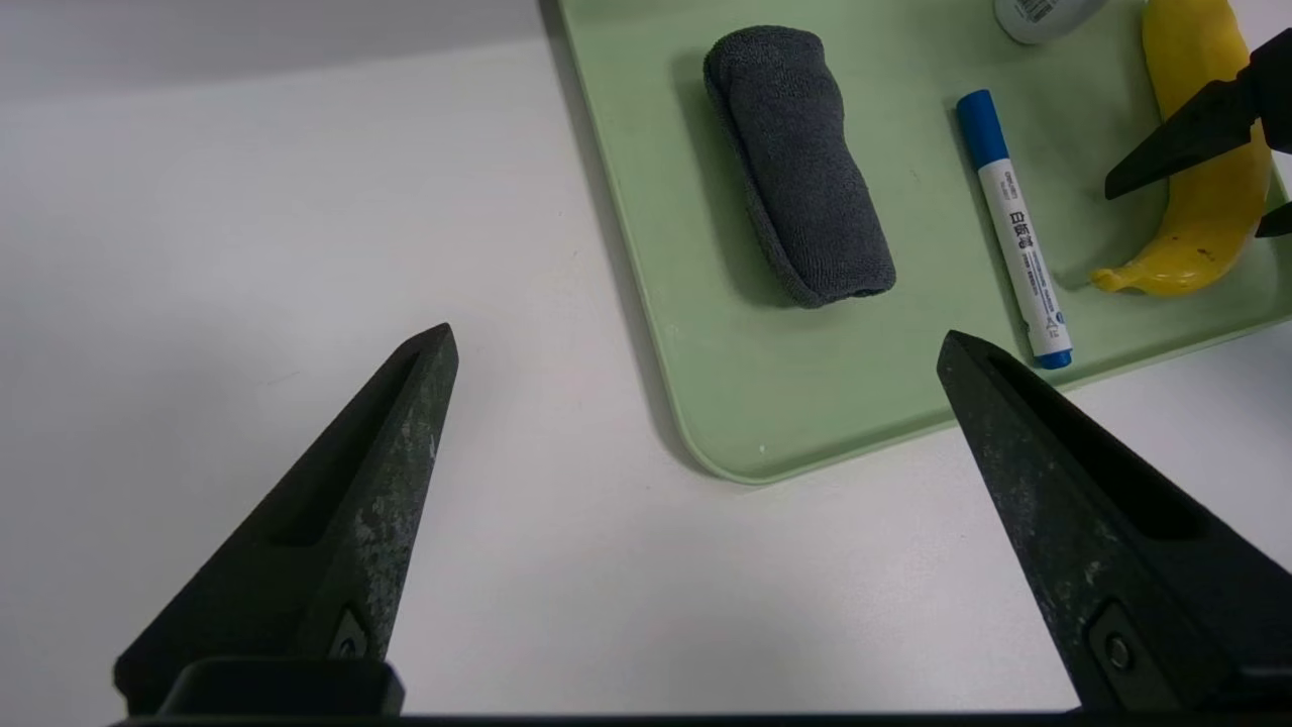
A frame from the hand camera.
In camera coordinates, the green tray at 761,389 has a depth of 29.1 cm.
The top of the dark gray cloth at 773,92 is 4.5 cm above the table.
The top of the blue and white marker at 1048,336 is 1.7 cm above the table.
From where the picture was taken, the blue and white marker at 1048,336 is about 31.2 cm away.
